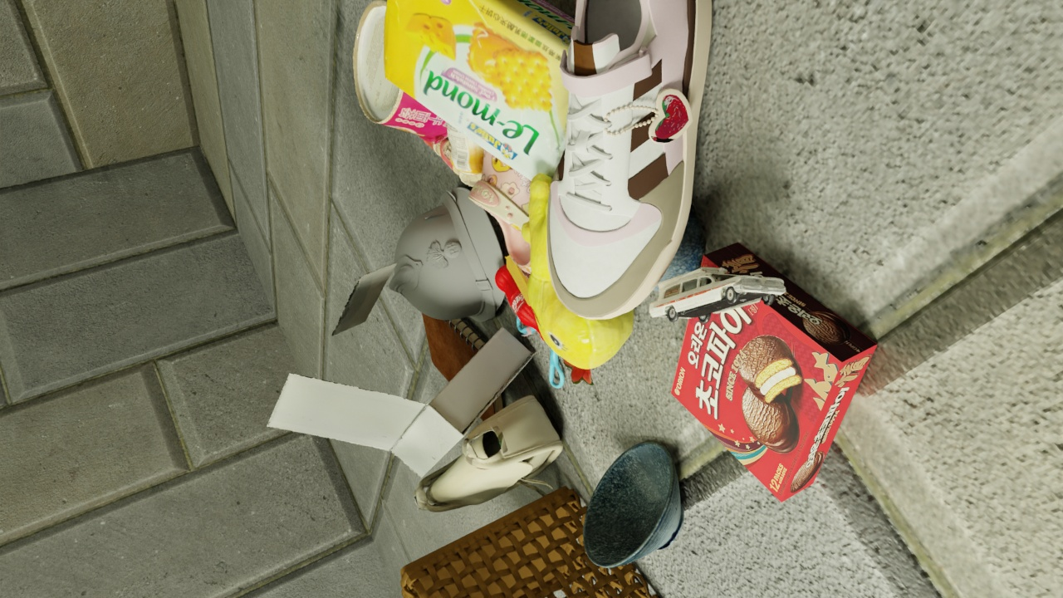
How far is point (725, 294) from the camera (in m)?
0.534
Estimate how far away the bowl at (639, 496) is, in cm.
77.8
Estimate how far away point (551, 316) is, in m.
0.677
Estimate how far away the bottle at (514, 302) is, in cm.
89.7
